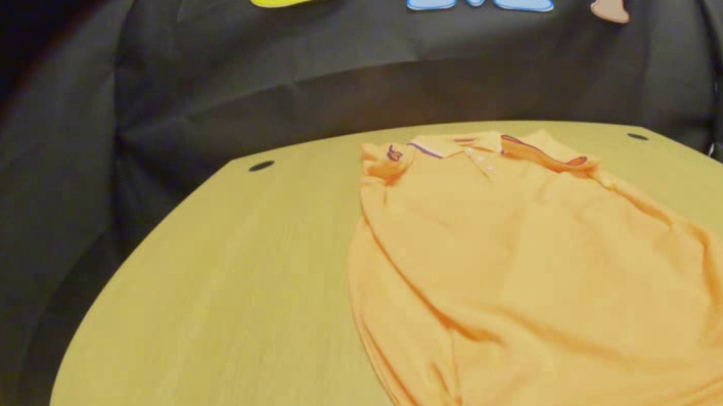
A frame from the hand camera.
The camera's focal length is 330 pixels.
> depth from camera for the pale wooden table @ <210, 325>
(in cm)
approx. 23.8 centimetres
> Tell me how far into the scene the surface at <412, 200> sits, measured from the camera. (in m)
approx. 0.373 metres
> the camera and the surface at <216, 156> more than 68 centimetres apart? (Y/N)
Y
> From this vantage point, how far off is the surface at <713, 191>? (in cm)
approx. 28.8 centimetres
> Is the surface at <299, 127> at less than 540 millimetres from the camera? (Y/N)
N
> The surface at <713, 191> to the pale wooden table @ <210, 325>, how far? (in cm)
approx. 68.2 centimetres
